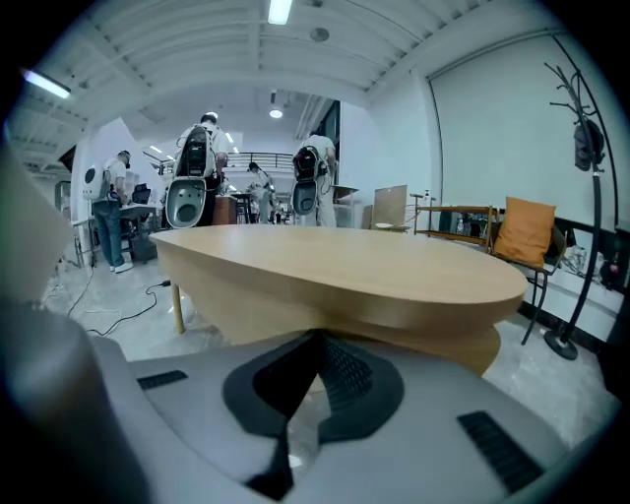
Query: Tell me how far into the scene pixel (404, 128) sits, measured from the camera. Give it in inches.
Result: 53.9
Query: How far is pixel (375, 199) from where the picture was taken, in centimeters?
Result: 207.6
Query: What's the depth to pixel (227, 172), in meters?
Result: 5.820
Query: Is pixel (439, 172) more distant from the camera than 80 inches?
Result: no
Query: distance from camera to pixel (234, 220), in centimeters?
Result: 168.8
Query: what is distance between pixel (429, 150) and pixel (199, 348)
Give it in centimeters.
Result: 231.6
